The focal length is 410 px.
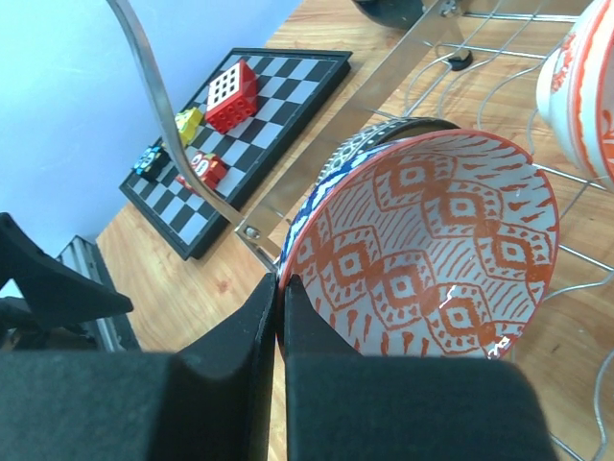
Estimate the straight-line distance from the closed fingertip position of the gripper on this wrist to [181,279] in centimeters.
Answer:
36.1

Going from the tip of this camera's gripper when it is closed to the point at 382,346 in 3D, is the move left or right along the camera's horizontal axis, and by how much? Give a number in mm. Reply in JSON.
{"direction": "right", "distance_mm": 43}

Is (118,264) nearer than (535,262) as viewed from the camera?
No

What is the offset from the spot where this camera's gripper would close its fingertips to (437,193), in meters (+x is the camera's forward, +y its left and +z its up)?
(0.028, -0.064, 0.034)

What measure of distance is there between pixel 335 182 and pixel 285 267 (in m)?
0.03

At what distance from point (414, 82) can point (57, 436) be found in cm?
45.7

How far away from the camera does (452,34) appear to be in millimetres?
390

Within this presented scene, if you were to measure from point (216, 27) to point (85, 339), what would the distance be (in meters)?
0.54

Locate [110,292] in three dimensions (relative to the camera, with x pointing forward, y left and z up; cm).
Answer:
(33.3, 16.0, -5.0)

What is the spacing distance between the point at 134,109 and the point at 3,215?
43.5 centimetres

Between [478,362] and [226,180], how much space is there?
19.04 inches

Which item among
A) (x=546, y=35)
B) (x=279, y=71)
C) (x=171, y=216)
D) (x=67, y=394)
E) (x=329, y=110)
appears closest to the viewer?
(x=67, y=394)

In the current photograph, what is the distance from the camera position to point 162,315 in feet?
1.52

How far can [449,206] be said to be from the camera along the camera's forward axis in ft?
0.60

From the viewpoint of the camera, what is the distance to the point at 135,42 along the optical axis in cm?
24.8

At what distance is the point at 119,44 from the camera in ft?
2.10

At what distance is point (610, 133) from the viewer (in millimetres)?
234

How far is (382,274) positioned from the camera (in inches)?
7.64

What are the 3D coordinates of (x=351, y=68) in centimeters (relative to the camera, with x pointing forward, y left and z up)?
(51.4, -5.6, 20.2)

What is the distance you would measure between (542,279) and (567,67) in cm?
9.4

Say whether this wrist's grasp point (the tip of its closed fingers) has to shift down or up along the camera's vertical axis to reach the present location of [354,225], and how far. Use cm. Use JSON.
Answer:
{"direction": "up", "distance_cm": 2.1}

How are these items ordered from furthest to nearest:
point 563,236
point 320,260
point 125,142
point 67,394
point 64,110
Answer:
point 125,142 → point 64,110 → point 563,236 → point 320,260 → point 67,394

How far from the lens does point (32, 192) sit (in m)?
0.65

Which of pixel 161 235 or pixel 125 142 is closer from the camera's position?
pixel 161 235

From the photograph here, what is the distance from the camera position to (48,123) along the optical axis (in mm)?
629

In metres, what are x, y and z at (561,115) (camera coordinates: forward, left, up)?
(0.192, -0.118, 0.053)

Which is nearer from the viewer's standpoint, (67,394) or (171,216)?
(67,394)
